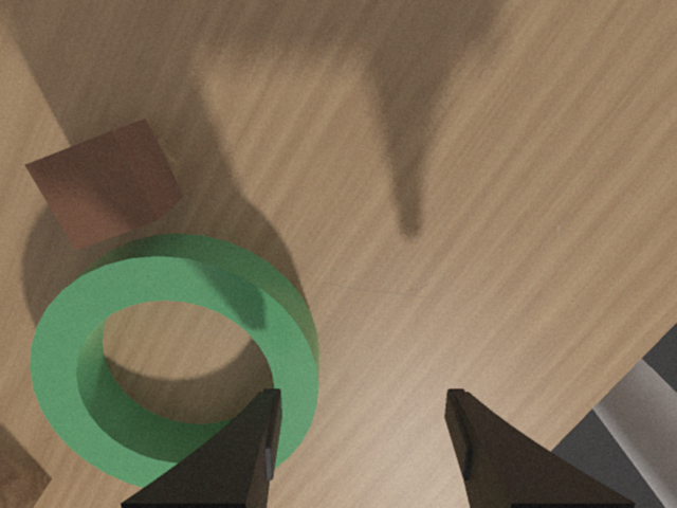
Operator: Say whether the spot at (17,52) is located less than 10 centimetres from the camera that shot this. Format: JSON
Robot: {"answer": false}
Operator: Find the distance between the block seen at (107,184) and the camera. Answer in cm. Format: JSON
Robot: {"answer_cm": 15.8}
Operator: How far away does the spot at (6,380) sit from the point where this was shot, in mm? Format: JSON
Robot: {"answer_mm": 221}
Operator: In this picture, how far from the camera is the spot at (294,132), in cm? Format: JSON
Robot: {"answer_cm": 18.3}
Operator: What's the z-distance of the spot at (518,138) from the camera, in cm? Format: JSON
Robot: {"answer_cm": 18.5}
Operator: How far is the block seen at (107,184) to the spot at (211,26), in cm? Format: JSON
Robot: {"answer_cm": 6.3}
